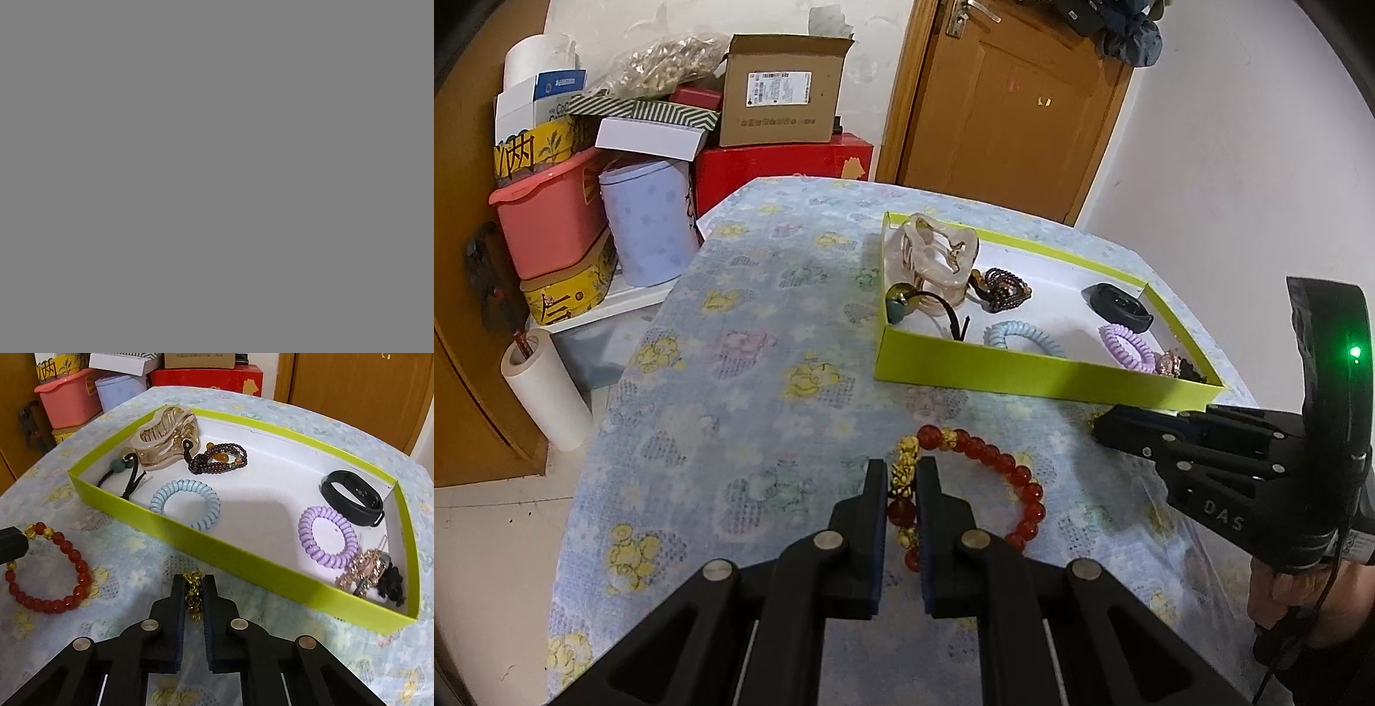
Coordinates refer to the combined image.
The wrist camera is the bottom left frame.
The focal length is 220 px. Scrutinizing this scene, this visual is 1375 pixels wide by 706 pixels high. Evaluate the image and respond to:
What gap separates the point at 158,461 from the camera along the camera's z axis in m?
0.184

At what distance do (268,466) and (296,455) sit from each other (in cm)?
3.4

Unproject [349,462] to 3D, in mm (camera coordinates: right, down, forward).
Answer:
(135, -65, 187)

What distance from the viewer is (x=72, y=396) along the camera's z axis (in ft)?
1.781

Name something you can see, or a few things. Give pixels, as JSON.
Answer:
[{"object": "gold chain", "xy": [193, 598]}]

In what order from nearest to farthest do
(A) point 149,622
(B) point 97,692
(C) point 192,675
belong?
(B) point 97,692 → (A) point 149,622 → (C) point 192,675

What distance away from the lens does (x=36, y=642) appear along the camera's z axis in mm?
93

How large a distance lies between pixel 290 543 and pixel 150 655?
12.0 cm

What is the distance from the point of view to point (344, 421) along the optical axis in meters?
0.820

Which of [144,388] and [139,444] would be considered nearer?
[139,444]

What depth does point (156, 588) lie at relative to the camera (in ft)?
0.419

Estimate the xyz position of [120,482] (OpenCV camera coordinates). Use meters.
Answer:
(-0.087, -0.043, 0.184)

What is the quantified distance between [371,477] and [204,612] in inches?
8.16

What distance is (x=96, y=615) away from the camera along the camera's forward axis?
0.368 ft

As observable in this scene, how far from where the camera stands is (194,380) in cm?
63.5

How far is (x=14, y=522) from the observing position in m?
0.151

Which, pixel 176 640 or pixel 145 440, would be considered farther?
pixel 145 440

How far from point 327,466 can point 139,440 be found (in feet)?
0.602
